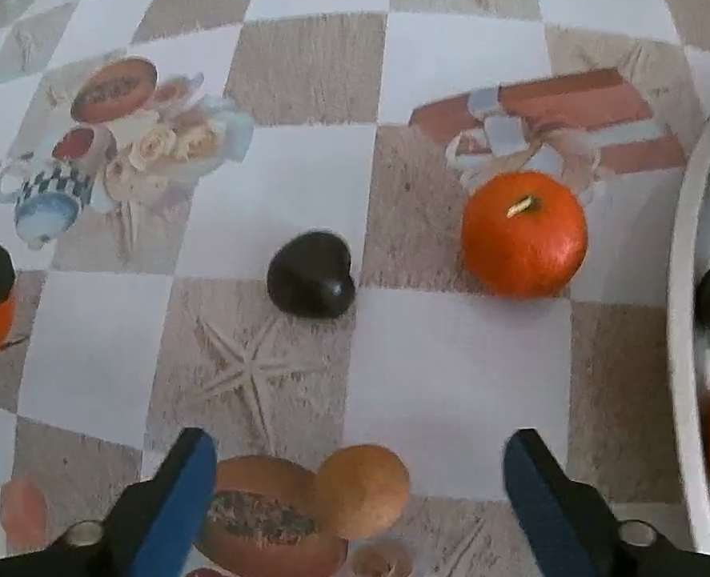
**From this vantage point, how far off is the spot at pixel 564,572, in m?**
0.071 m or so.

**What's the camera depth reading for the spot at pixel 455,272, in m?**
About 0.149 m from the camera.

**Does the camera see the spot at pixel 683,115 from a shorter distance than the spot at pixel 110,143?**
Yes.

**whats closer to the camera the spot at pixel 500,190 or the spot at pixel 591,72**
Should be the spot at pixel 500,190.

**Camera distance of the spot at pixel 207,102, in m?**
Roughly 0.187 m.

